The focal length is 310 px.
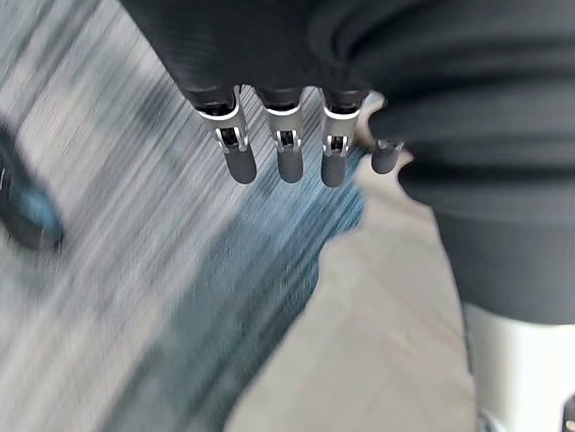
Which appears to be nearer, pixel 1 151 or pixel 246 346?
pixel 1 151

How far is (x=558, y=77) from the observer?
0.128ft

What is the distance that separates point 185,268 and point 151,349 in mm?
148

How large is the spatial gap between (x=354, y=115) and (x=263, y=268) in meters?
0.406

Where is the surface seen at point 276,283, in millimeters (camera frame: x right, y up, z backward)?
(-18, -116, -528)

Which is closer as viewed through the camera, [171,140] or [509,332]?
[509,332]

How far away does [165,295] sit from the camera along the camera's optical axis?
497 millimetres

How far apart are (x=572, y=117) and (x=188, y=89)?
93mm

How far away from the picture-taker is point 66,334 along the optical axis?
486mm

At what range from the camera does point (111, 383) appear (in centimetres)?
51.5

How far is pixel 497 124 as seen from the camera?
4.4 centimetres

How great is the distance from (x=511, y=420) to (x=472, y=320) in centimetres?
2.2

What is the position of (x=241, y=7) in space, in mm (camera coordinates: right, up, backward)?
(-9, 42, -62)

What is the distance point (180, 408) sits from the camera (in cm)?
54.4

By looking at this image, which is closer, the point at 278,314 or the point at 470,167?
the point at 470,167

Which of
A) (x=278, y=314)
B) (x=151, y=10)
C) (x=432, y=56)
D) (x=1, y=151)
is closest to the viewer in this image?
(x=432, y=56)

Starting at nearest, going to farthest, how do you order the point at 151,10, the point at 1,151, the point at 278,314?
1. the point at 151,10
2. the point at 1,151
3. the point at 278,314

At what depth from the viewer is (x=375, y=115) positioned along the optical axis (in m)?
0.065

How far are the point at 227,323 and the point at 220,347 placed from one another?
0.152 feet

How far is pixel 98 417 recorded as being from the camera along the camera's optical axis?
0.523 meters

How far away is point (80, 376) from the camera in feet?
1.653

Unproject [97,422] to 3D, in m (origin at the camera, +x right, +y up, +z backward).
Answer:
(-0.311, -0.338, -0.525)

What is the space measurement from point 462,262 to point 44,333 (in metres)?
0.600
